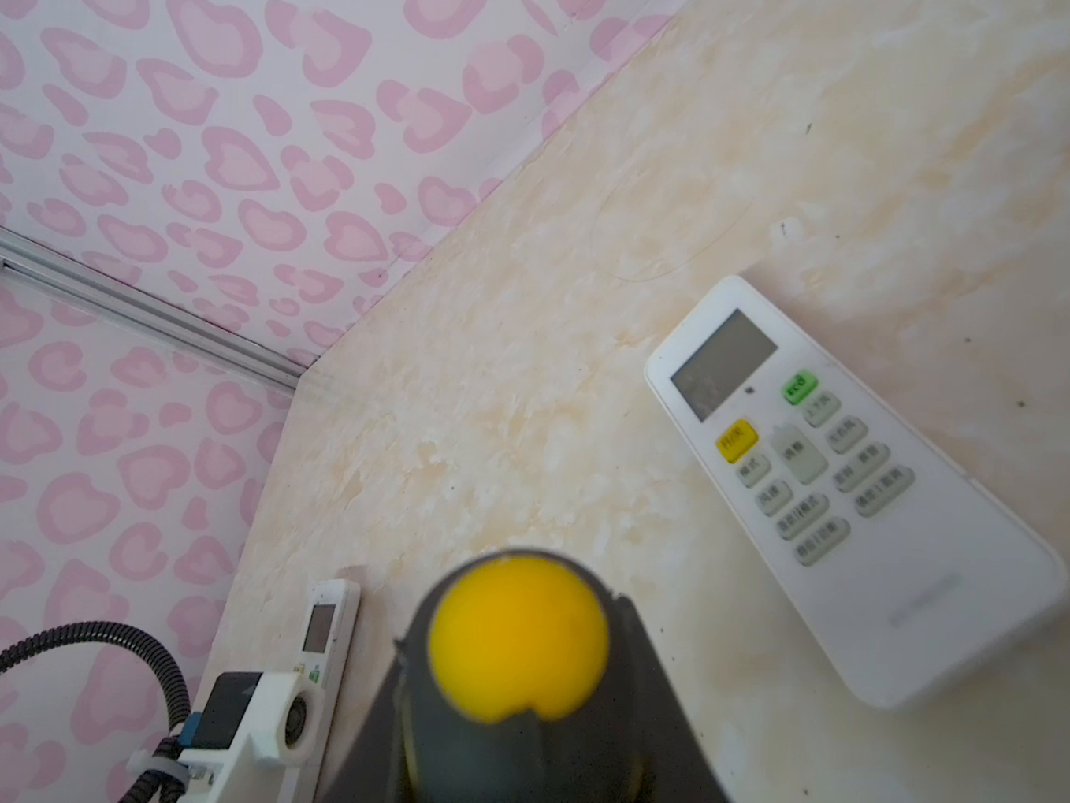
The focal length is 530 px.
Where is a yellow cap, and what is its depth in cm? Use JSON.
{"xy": [520, 623], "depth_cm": 6.4}
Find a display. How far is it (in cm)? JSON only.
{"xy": [725, 361], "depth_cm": 19.7}
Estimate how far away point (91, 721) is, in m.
0.534
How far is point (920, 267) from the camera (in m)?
0.174
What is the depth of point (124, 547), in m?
0.606
